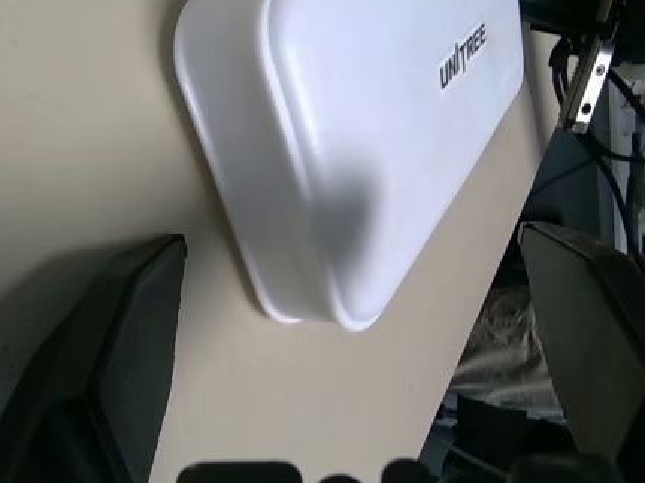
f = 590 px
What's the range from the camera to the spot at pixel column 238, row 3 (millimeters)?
113 mm, roughly.
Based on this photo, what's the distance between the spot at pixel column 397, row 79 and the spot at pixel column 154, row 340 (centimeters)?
About 9.0 cm apart.
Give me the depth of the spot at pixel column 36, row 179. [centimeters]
It's 10.2 cm away.
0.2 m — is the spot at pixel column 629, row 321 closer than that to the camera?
Yes
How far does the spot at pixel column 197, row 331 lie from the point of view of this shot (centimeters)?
Estimated at 13.7 cm.
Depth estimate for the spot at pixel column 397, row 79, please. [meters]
Depth: 0.149 m.
